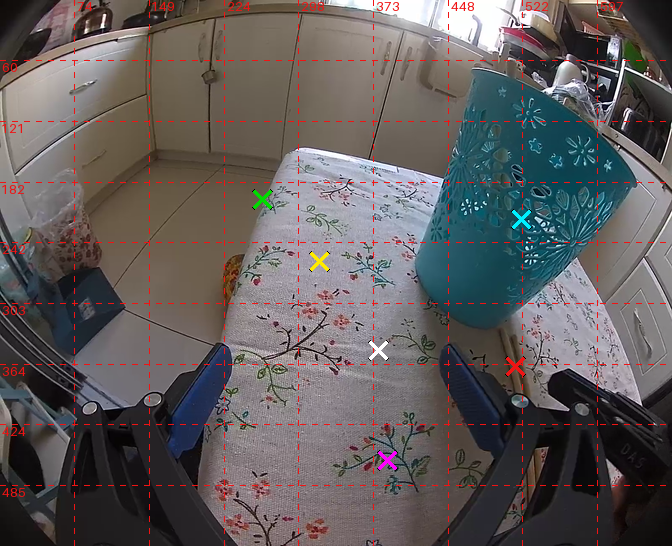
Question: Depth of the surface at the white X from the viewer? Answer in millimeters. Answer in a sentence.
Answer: The surface at the white X lies at roughly 149 mm from the camera.

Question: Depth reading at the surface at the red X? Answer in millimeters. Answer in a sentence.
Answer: From the lens, the surface at the red X is about 155 mm away.

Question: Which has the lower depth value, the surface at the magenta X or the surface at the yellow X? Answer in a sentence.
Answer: Of the surface at the magenta X and the surface at the yellow X, the camera is closer to the surface at the magenta X.

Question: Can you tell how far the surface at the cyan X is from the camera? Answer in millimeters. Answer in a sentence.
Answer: Measured from the camera, the surface at the cyan X is 108 mm away.

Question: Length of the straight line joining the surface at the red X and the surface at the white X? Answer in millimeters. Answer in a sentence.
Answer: As the crow flies, the surface at the red X to the surface at the white X is 117 mm.

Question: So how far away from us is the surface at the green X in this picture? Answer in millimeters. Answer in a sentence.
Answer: The image puts the surface at the green X at a depth of 949 mm.

